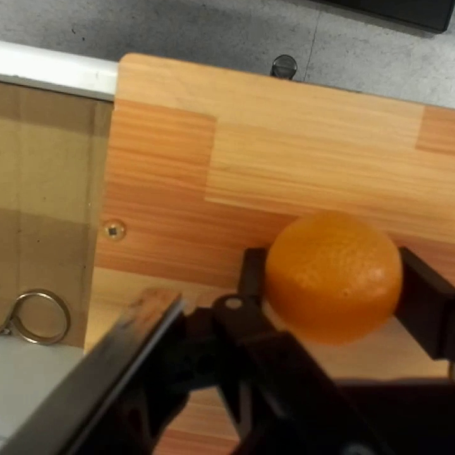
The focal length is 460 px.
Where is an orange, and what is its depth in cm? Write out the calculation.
Location: (333, 269)
Endpoints: (265, 266), (400, 288)
Apparent size = sqrt((400 - 265)**2 + (288 - 266)**2) = 137 px
Real size ~ 4.2 cm
Distance = focal length * real size / apparent size = 460 * 4.2 / 137 = 14.1 cm
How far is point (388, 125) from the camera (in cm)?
16.7
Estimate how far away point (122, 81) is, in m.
0.16
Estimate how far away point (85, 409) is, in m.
0.09
